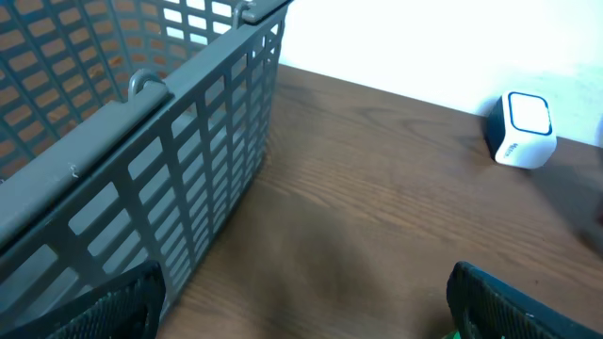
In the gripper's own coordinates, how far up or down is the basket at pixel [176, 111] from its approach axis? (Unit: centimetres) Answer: Move the gripper 3.2 centimetres up.
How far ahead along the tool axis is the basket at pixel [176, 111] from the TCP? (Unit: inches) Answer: 3.0 inches along the approach axis.
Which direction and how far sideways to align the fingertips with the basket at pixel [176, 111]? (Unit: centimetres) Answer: 6.2 centimetres left, more or less.
